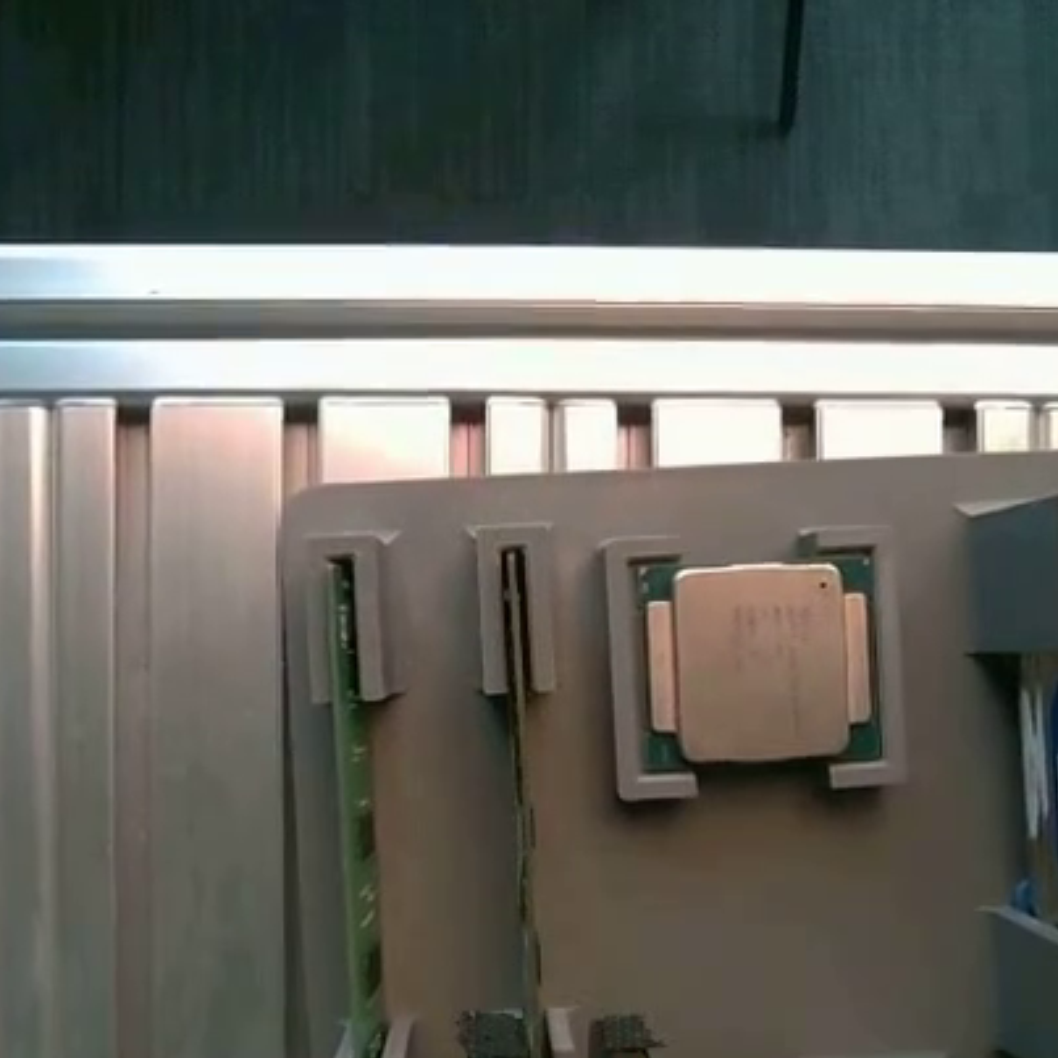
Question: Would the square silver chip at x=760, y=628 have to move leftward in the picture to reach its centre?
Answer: yes

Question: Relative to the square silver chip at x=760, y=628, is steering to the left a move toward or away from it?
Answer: away from

